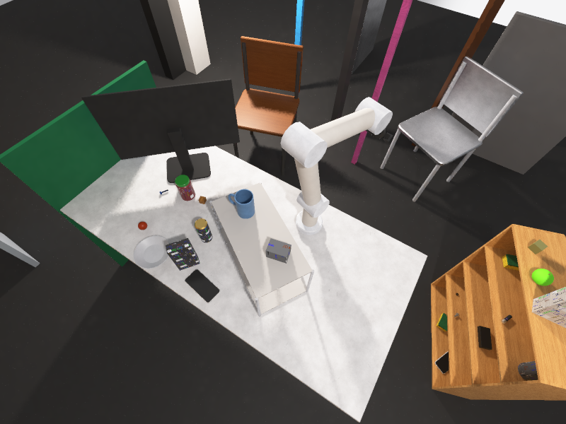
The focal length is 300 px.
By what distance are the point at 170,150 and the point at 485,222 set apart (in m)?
2.256

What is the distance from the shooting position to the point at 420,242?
2.186 metres

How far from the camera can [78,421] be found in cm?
159.2

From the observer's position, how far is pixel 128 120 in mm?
1269

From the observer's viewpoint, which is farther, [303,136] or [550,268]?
[550,268]

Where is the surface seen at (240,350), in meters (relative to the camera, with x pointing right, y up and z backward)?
(-0.248, -0.814, -1.789)

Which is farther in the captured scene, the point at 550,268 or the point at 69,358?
the point at 69,358

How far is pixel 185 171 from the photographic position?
1.565 metres

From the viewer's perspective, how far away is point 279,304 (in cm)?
122.7

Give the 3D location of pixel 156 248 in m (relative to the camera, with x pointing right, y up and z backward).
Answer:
(-0.559, -0.161, -1.345)

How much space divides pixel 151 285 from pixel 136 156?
93.1 cm

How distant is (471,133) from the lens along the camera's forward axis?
2.126m

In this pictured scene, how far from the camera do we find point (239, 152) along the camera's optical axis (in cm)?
259.6

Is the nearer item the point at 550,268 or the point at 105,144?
the point at 550,268

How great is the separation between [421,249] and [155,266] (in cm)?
175.4

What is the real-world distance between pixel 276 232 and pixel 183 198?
575 mm

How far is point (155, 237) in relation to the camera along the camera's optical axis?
53.34 inches
